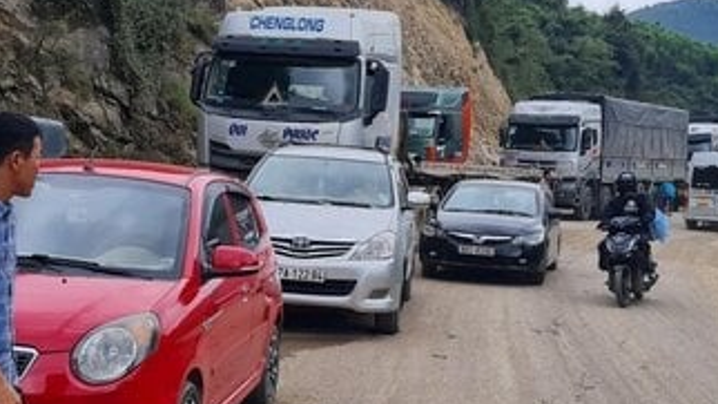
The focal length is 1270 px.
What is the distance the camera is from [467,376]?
1011 cm

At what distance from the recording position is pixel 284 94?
18759 mm

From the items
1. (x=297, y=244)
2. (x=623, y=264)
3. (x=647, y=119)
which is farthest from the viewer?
(x=647, y=119)

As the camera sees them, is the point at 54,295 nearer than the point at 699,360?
Yes

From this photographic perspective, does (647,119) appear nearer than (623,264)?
No

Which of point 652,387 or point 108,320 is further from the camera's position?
point 652,387

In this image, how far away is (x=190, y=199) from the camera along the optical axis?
23.4ft

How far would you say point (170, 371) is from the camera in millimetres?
5835

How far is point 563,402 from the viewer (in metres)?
9.12

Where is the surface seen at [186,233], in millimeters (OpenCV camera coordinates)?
(-929, 169, 6840)

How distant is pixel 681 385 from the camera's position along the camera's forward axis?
10.1m

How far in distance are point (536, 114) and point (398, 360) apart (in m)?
26.6

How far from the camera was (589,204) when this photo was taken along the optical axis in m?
37.8

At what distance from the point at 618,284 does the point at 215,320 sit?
33.2ft

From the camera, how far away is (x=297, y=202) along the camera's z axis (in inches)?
509

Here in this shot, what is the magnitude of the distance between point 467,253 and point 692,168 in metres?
22.9

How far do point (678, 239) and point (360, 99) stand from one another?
16857 mm

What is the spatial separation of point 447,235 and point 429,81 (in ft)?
117

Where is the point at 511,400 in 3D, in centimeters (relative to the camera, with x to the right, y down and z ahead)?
(110, 143, 913)

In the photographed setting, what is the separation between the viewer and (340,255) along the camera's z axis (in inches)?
469

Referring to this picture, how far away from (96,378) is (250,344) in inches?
90.9

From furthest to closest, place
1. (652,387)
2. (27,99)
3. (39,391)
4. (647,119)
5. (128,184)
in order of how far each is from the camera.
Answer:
(647,119) > (27,99) > (652,387) > (128,184) > (39,391)

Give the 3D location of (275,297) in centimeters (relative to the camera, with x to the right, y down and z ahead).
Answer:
(-56, 65, 858)
